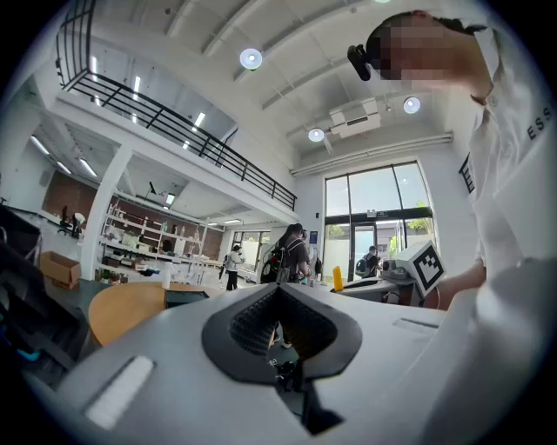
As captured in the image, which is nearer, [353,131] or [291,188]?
[353,131]

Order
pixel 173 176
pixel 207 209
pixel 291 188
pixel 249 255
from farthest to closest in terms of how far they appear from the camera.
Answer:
pixel 249 255 → pixel 291 188 → pixel 207 209 → pixel 173 176

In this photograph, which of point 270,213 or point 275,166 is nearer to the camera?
point 270,213

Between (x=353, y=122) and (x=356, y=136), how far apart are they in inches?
62.45

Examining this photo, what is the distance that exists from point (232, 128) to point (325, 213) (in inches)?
179.43

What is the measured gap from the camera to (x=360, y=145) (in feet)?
12.674

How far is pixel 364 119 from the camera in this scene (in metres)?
2.650

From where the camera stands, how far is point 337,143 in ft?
14.631

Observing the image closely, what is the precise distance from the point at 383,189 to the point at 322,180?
2219 mm

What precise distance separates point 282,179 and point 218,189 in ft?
9.284

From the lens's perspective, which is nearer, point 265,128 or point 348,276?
point 348,276

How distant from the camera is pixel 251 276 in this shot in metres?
5.558

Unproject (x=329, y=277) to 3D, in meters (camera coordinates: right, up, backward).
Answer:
(1.647, -1.853, -3.919)

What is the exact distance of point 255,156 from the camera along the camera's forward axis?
3.967 metres

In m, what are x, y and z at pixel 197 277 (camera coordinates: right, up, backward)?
(-1.630, -1.156, -2.300)

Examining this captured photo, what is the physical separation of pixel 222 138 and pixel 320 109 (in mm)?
3710

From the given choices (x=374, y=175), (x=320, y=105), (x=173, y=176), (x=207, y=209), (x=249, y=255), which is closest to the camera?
(x=173, y=176)

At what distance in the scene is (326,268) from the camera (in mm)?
4048

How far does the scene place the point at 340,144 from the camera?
435.4cm

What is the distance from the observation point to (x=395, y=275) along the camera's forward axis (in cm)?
16.4

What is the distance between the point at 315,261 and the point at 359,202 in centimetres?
245.5

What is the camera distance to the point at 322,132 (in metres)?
3.485

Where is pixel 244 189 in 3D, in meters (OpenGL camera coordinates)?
(-0.852, 0.789, -3.147)
